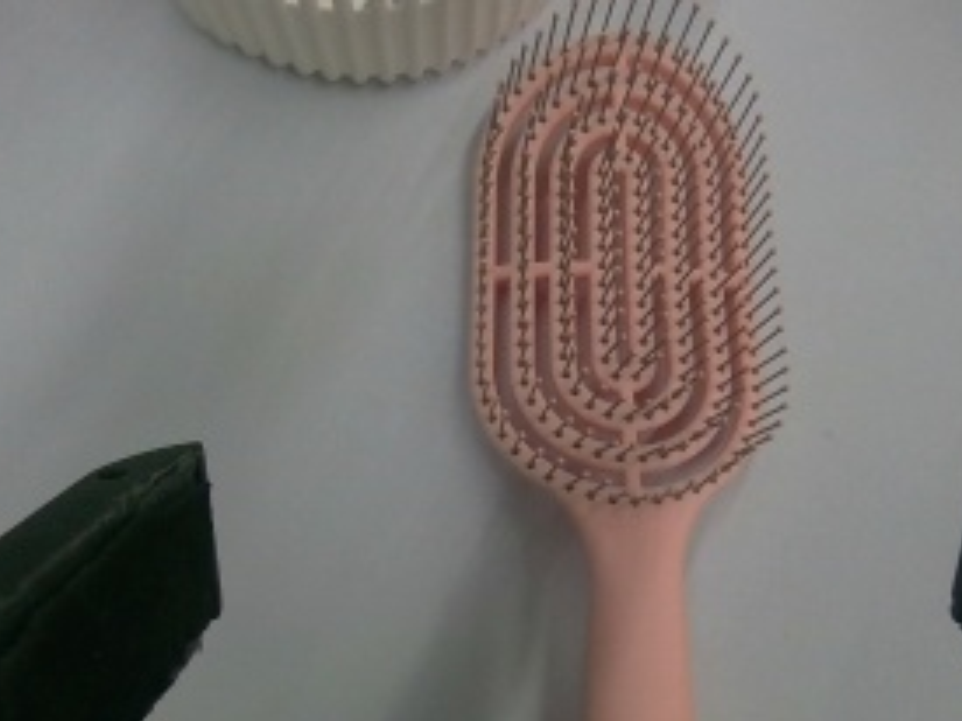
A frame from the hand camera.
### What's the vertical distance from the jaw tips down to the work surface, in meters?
Roughly 0.075m.

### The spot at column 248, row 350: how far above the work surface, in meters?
Roughly 0.000m.

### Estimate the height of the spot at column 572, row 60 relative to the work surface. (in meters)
Roughly 0.020m.

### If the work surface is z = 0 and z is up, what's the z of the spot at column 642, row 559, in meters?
Roughly 0.023m.

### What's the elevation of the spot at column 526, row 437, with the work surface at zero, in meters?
Roughly 0.016m.

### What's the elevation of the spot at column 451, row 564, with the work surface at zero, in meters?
Roughly 0.000m.

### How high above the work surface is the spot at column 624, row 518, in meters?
Roughly 0.023m.

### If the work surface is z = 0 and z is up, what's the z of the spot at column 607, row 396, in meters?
Roughly 0.015m.

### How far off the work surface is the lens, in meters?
Roughly 0.187m.

